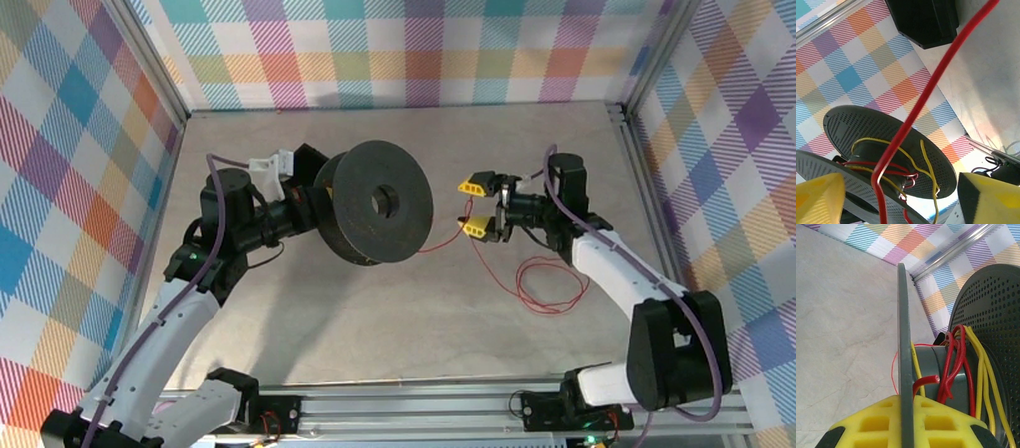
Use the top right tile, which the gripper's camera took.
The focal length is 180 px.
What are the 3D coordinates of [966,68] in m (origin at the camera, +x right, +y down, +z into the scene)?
(0.138, -0.104, 0.442)

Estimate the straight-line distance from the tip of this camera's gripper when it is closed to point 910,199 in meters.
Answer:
0.824

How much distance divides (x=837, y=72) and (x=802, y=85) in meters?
0.160

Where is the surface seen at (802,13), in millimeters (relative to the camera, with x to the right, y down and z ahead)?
(-383, -358, 639)

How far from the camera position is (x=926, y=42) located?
1.219ft

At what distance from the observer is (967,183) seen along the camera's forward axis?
0.080 m

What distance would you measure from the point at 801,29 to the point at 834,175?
0.829m

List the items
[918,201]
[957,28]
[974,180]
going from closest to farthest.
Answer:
1. [974,180]
2. [957,28]
3. [918,201]

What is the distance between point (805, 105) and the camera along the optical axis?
0.763 metres

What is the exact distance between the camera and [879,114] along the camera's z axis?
7.03 inches

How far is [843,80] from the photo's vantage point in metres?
0.771

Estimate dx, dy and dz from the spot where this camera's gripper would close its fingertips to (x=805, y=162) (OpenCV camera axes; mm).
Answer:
(-91, 11, 70)

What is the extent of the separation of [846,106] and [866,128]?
0.032 metres

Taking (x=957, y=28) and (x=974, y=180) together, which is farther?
(x=957, y=28)

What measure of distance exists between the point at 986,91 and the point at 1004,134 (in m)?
0.132

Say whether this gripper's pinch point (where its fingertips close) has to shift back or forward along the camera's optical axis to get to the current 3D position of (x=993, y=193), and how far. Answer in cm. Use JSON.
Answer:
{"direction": "back", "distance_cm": 2.1}

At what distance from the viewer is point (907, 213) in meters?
0.143

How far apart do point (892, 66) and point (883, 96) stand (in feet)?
0.439

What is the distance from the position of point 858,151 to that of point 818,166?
6.6 cm

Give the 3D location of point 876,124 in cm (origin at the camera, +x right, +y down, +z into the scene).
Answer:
(-3.3, 1.3, 19.0)

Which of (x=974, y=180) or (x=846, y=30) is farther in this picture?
(x=846, y=30)

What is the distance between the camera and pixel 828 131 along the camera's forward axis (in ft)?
0.846

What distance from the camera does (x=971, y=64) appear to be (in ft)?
1.347

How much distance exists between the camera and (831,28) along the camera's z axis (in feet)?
2.470

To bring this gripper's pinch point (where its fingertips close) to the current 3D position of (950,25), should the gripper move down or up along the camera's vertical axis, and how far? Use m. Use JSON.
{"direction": "up", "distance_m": 0.188}

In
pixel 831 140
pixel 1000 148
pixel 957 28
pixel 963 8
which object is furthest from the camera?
pixel 1000 148

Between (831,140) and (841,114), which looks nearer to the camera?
(841,114)
